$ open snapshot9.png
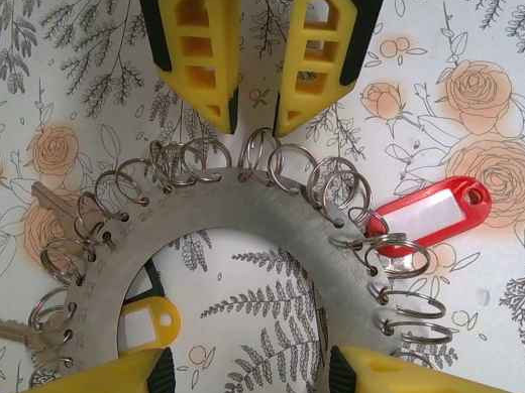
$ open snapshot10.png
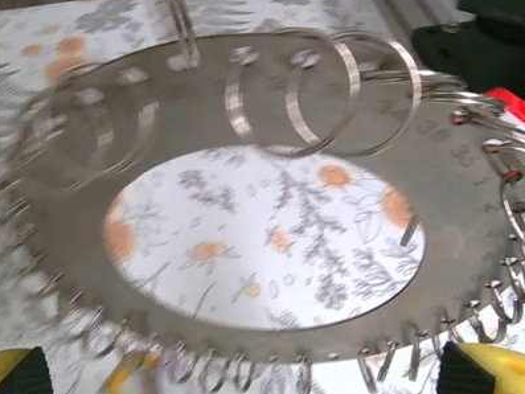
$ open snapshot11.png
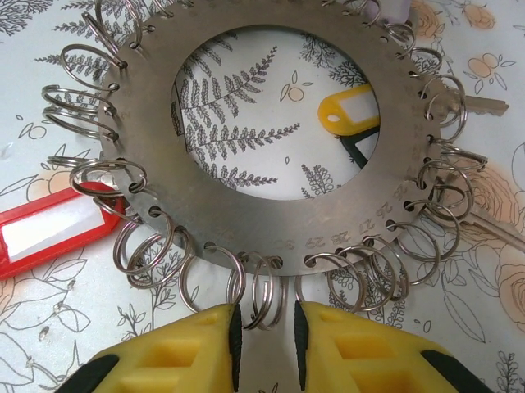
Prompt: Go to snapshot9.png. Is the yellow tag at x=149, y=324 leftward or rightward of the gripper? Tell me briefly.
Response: Left!

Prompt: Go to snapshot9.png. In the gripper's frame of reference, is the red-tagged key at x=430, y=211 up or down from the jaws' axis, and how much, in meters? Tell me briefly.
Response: Just 0.008 m up.

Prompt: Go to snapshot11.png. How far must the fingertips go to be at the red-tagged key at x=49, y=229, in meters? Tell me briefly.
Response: Approximately 0.078 m.

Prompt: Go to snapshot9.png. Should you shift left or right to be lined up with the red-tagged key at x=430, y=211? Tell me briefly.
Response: Going by the photo, right.

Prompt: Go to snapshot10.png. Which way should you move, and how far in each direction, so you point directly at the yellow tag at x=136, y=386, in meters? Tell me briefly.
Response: You'd go 0.053 m to the left and 0.143 m down.

